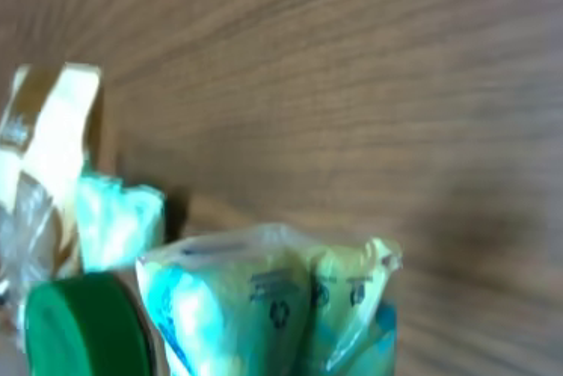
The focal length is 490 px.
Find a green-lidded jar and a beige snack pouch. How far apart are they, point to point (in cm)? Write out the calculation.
Green-lidded jar: pixel (92, 360), depth ≈ 16.1 cm
Beige snack pouch: pixel (41, 132), depth ≈ 31.4 cm
Gap across the image ≈ 13.7 cm
Depth gap = 31.4 - 16.1 = 15.3 cm
Straight-line distance = √(gap across the image² + depth gap²) = √(13.7² + 15.3²) = 20.5 cm
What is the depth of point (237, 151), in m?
0.217
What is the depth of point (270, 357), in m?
0.083
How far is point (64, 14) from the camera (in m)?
0.330
